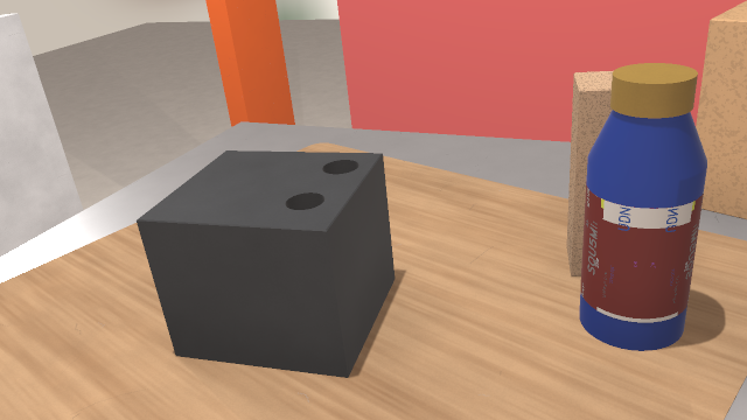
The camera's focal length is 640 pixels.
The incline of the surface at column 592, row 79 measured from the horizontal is 0°.
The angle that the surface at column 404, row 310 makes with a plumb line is 90°.
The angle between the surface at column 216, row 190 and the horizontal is 0°.
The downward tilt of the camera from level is 26°.
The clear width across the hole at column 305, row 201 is 1.7 centimeters.
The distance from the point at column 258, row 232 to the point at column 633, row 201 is 14.7 centimeters.
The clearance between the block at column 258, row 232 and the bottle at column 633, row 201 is 9.5 centimeters.
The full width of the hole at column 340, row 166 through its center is 1.7 centimeters.
